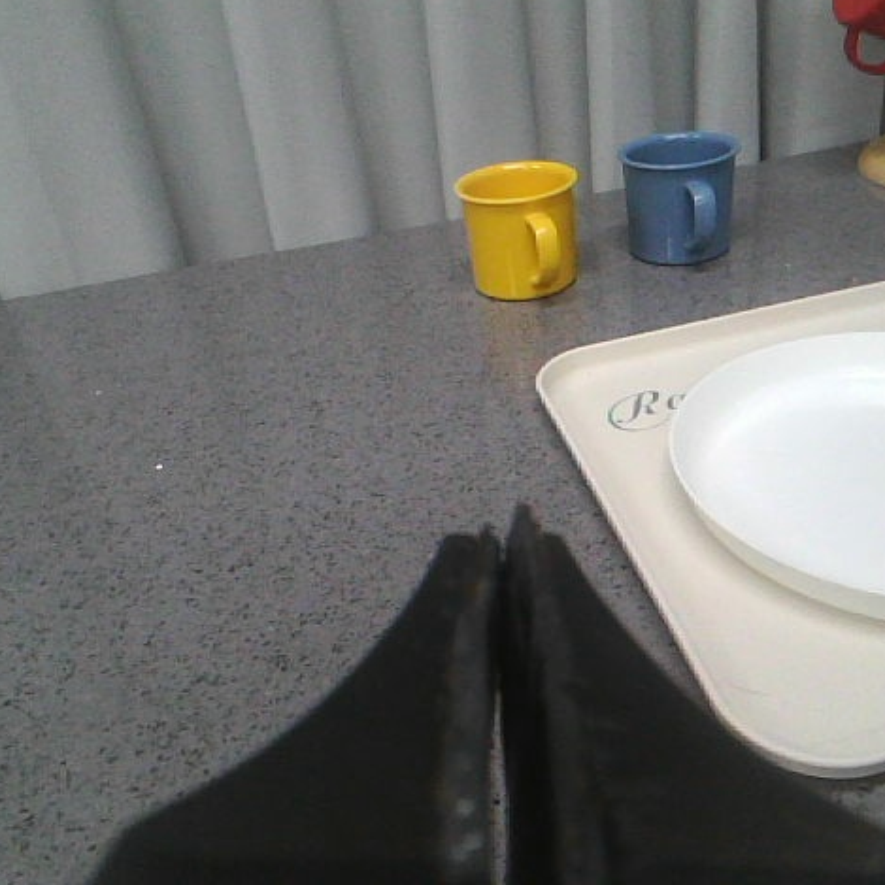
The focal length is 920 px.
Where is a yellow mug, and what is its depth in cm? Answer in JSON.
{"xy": [519, 216], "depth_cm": 55.8}
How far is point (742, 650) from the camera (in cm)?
31.4
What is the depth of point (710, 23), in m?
0.729
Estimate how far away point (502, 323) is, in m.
0.566
